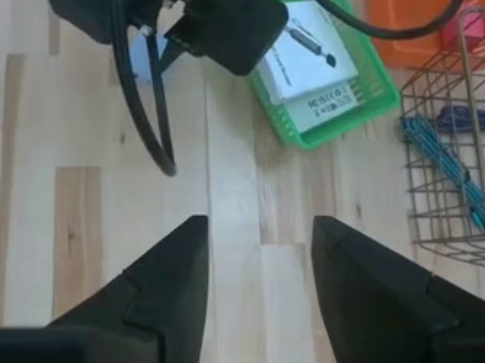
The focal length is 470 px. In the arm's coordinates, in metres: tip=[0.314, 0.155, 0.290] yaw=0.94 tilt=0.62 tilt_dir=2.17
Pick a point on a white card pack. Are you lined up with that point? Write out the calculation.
White card pack: pixel (310, 60)
Spot straight below the gripper: (147, 252)
Error right in the picture ≈ 0.130 m
Error up in the picture ≈ 0.162 m
Picture right, in the arm's axes = (cos(yaw), sin(yaw)) = (cos(0.94), sin(0.94)) = (0.590, 0.808)
Picture up, in the arm's axes = (-sin(yaw), cos(yaw)) = (-0.808, 0.590)
Move = error right * picture right + error up * picture up = 0.130 * (0.590, 0.808) + 0.162 * (-0.808, 0.590) = (-0.054, 0.201) m
Target = tip + move = (0.314, 0.155) + (-0.054, 0.201) = (0.260, 0.356) m
Length of the move = sqrt((-0.054)^2 + 0.201^2) = 0.208 m
Lined up (within 0.02 m)? 0.208 >= 0.02, so no
